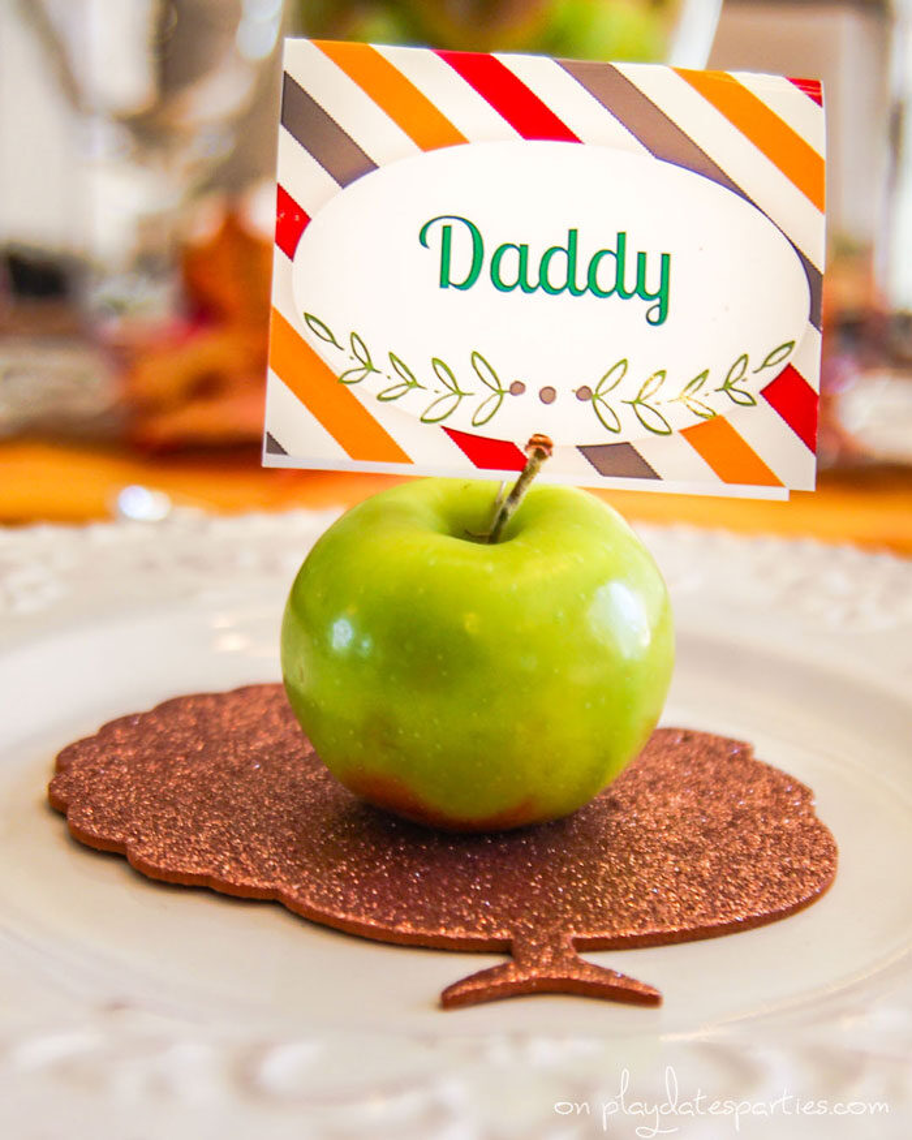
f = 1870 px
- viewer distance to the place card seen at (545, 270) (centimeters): 32.8
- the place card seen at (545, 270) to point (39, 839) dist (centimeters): 13.5
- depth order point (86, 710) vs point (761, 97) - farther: point (86, 710)
